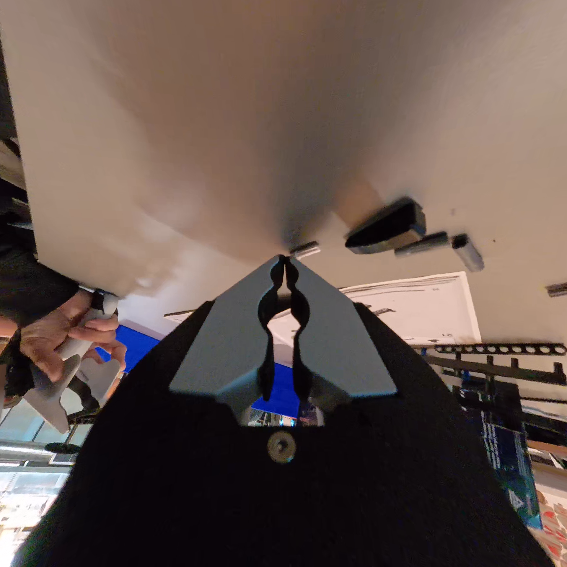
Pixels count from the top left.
How far is the spot at (194, 354) from where the picture was taken, in millimetres?
Answer:
approx. 75 millimeters
Of the spot at (42, 98) and the spot at (129, 397), which sits deeper in the scene?
Answer:
the spot at (42, 98)
Find out if the spot at (493, 422) is farther than 74 millimeters from the camera
Answer yes or no.
Answer:
yes
